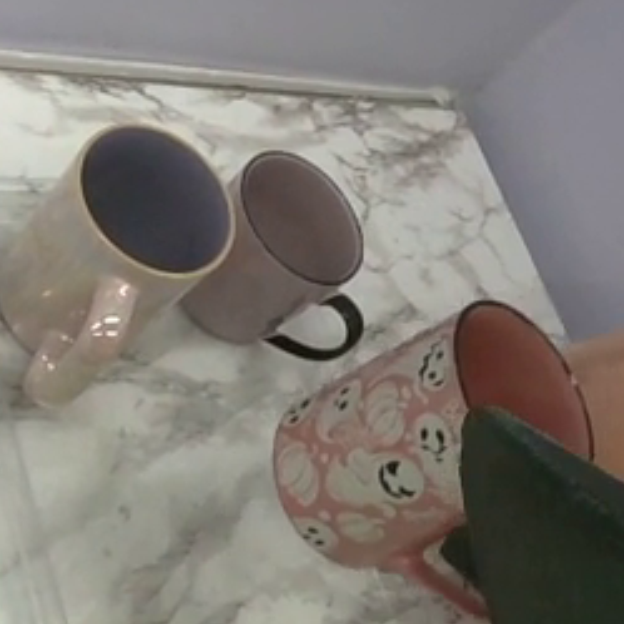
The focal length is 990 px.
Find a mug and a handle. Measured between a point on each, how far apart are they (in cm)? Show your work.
Mug: at (134, 224), depth ≈ 50.0 cm
Handle: at (66, 367), depth ≈ 45.5 cm
Offset in the image plane ≈ 7.5 cm
Depth offset = 50.0 − 45.5 = 4.5 cm
Straight-line distance = √(offset in the image plane² + depth offset²) = √(7.5² + 4.5²) = 8.7 cm
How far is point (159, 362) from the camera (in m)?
0.580
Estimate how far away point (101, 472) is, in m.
0.525
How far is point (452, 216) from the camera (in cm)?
81.0
